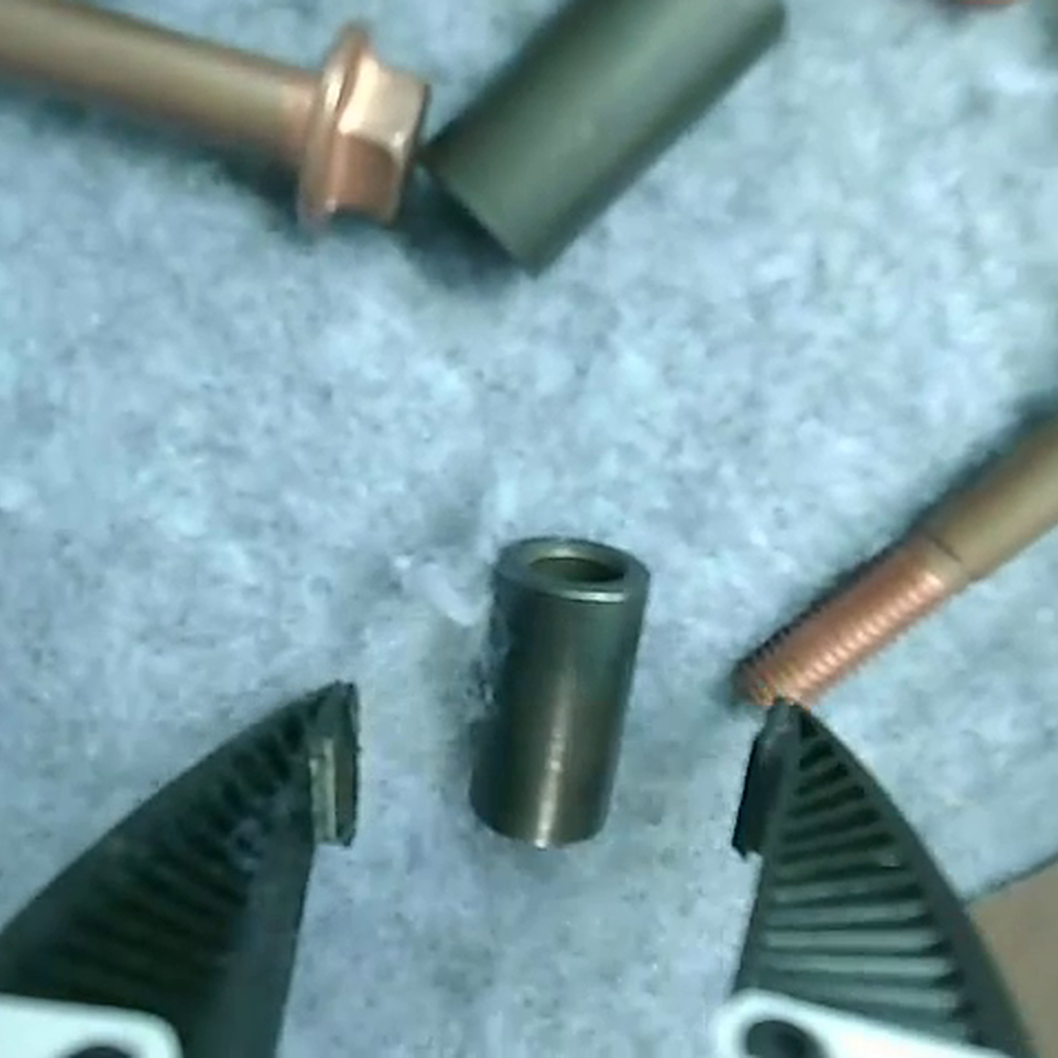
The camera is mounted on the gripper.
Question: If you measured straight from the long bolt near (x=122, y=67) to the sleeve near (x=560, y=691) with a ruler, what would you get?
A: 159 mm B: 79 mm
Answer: B

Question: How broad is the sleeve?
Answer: 17 mm

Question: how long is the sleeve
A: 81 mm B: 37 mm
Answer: B

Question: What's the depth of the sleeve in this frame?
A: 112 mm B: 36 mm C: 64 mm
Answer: A

